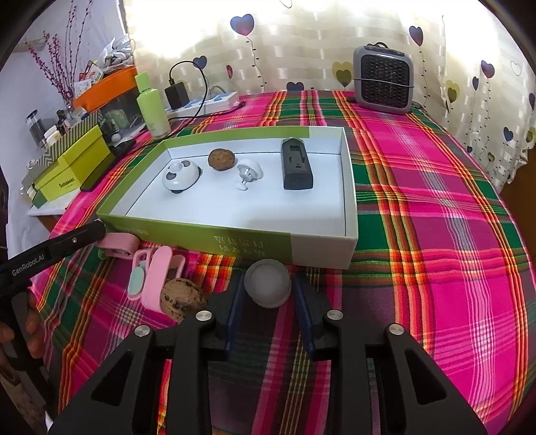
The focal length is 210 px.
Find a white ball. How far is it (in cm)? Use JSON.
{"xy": [267, 283], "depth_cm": 11.6}
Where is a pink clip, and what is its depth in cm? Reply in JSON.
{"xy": [117, 246], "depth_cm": 15.0}
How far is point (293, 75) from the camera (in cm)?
42.6
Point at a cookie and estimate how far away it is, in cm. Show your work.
Location: (221, 159)
Edge pixels: (220, 171), (223, 148)
Size in the image = sqrt((223 - 220)^2 + (171 - 148)^2) = 23 px
True size ≈ 2.5 cm
Depth = focal length * true size / size in the image = 210 * 2.5 / 23 = 22.8 cm
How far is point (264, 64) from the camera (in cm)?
41.6
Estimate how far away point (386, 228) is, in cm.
14.2
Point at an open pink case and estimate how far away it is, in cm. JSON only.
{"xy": [154, 281], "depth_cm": 12.0}
